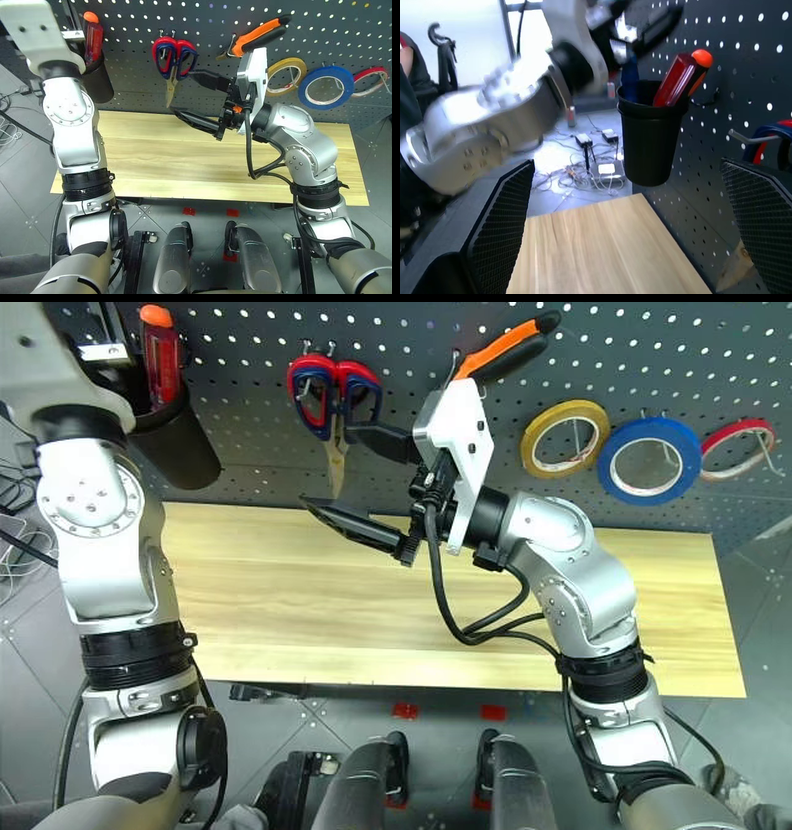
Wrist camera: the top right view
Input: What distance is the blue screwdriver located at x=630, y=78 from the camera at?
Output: 28.6 cm
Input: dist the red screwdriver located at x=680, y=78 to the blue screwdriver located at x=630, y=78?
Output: 5.2 cm
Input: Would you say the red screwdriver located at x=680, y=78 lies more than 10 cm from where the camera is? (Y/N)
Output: Y
